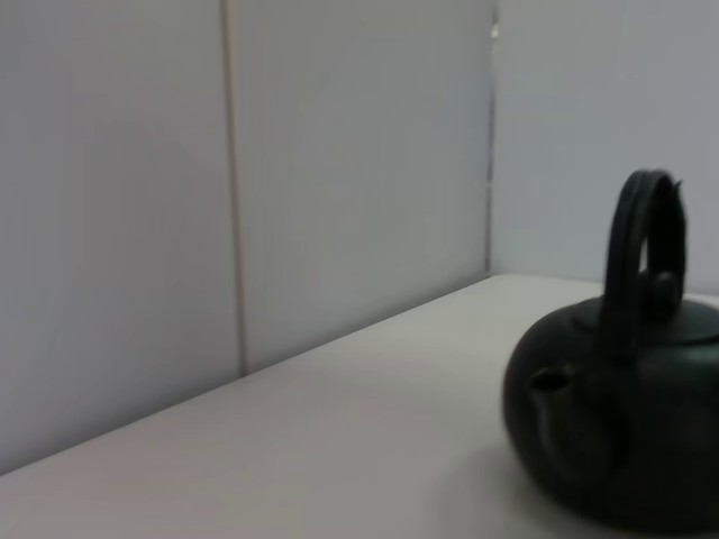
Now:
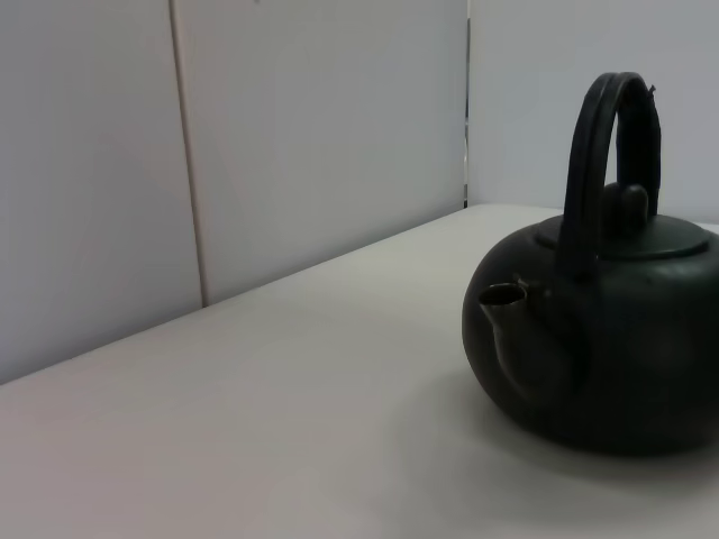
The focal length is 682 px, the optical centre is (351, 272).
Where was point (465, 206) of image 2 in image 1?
[489, 274]
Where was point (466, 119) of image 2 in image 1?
[490, 193]
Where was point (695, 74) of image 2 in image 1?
[713, 154]
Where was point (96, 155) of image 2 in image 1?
[152, 233]
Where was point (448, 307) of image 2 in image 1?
[481, 379]
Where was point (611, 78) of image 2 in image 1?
[643, 175]
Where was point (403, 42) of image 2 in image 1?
[432, 122]
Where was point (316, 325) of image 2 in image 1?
[353, 395]
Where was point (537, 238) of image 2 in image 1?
[575, 322]
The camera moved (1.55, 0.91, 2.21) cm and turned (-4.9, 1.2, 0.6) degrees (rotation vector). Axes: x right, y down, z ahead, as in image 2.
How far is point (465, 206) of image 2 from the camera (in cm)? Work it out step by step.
In image 1: (489, 274)
Lens distortion: small
Corrected for the turn = (489, 274) rotated by (4.9, -1.2, -0.6) degrees = (474, 214)
Parallax in x = 474 - 465 = 9 px, too small to triangulate
Estimated depth: about 82.1 cm
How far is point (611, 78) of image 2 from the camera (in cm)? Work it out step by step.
In image 1: (643, 175)
Lens distortion: small
Corrected for the turn = (643, 175) rotated by (4.9, -1.2, -0.6) degrees = (629, 113)
Parallax in y = 113 - 78 = 35 px
Pixels from centre = 113 - 272 = -159 px
Depth = (focal length * move down - pixels from centre * move ahead) / parallax = (682 * 0.91 - (-159) * 2.21) / 35 = (620.62 - (-351.39)) / 35 = 972.01 / 35 = 27.8 cm
